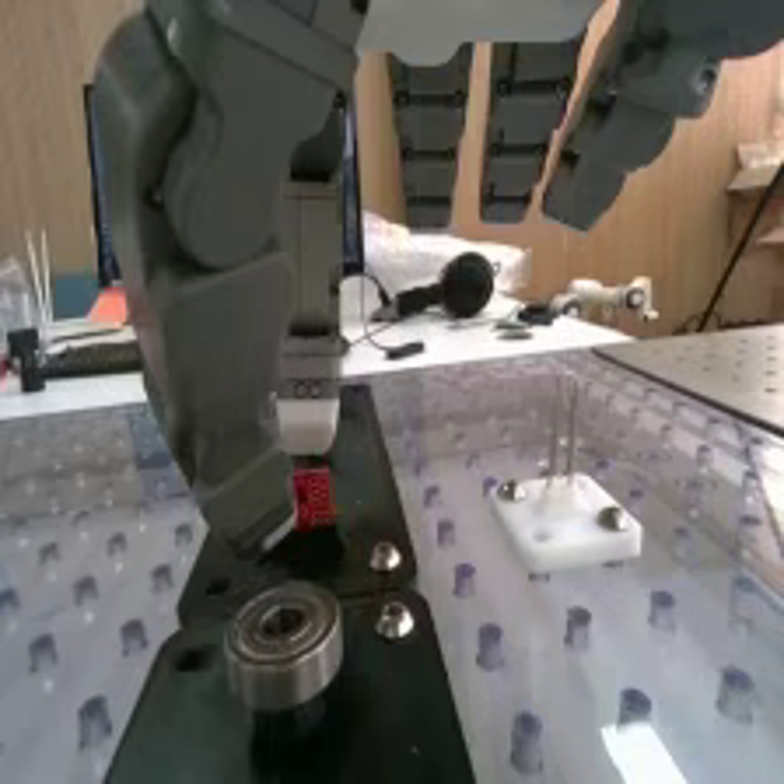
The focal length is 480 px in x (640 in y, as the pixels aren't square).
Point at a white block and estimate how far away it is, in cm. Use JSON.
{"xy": [565, 523], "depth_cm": 15.5}
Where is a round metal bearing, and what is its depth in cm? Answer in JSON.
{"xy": [285, 645], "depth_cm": 9.1}
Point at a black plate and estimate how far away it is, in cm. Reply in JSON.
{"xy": [393, 701], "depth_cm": 9.9}
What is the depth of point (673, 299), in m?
2.82
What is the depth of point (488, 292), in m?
0.95
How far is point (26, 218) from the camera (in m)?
2.42
